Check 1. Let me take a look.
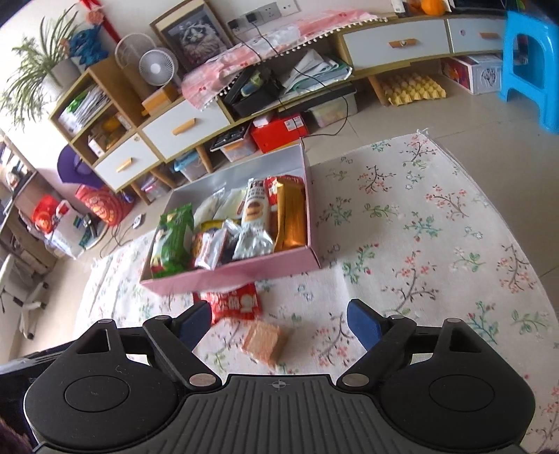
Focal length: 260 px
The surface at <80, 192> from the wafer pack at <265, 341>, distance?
1.577 m

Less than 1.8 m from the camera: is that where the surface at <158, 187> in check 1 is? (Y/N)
Y

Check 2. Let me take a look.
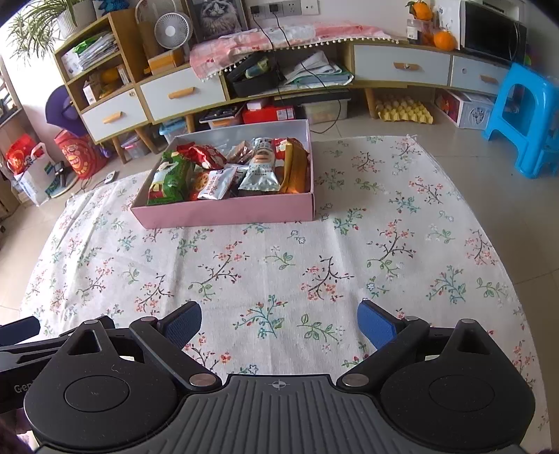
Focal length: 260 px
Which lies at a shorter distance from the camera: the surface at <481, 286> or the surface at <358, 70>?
the surface at <481, 286>

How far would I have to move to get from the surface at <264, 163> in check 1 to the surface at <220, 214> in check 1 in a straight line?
0.107 m

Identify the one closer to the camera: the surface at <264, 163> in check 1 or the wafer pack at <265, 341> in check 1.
the wafer pack at <265, 341> in check 1

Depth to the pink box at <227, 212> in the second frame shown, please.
0.319 m

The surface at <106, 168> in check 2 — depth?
1.233 m

